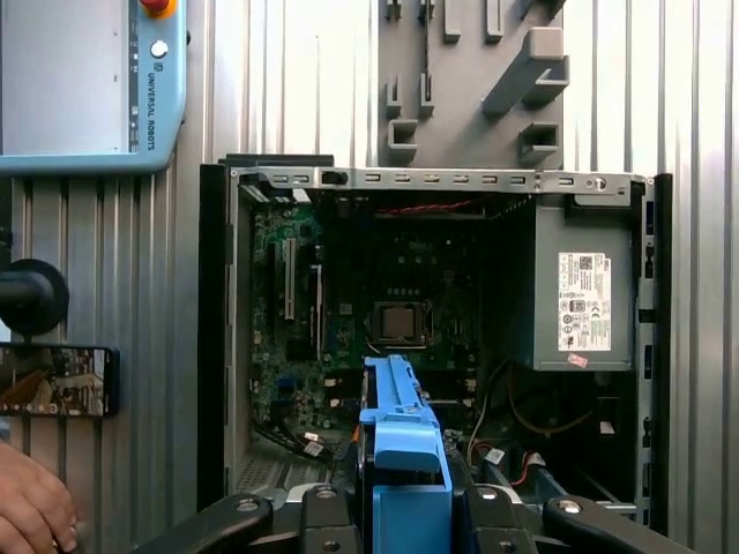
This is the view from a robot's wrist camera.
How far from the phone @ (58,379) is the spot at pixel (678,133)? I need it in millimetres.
roughly 746 millimetres

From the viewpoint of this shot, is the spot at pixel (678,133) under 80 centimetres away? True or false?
True.

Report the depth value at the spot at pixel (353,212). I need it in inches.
Around 19.2 inches.

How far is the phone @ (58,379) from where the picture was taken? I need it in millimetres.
Looks like 489 millimetres.

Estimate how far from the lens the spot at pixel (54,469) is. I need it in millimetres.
Around 501 millimetres.

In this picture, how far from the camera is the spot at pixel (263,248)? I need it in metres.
Somewhere near 0.491 metres.

